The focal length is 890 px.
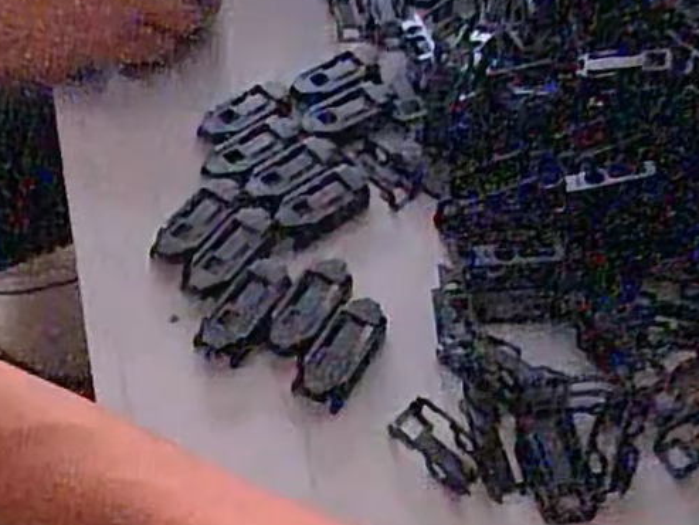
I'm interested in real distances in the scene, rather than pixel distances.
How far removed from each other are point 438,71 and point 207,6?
12.6cm

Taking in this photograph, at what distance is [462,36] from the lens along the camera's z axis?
48.6 cm

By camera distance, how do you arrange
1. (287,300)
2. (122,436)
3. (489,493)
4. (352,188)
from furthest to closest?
1. (352,188)
2. (287,300)
3. (489,493)
4. (122,436)

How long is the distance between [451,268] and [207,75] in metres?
0.169

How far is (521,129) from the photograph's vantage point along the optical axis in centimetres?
42.5

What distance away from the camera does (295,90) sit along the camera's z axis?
45.2cm

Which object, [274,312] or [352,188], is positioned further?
[352,188]

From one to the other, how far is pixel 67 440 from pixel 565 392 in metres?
0.194

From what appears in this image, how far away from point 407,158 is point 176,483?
21.1cm

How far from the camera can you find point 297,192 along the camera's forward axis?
41.3cm

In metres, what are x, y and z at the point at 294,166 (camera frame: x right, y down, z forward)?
(-0.026, -0.045, 0.421)

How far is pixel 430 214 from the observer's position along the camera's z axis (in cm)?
41.6

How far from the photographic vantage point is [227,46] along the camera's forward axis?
0.470 m

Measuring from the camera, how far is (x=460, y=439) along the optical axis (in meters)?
0.351

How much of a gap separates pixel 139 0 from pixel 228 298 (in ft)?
0.598

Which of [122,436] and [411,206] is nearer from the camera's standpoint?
[122,436]

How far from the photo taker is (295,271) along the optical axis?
387 mm

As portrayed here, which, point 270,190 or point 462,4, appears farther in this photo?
point 462,4

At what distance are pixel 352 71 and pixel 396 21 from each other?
0.049 meters

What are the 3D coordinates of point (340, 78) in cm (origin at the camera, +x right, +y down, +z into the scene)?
(-0.4, -9.4, 45.9)

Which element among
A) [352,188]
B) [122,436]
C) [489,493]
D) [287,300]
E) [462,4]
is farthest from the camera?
[462,4]

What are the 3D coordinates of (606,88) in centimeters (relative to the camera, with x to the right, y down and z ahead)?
(11.9, -8.0, 41.6)

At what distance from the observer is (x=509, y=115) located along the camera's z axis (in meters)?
0.431
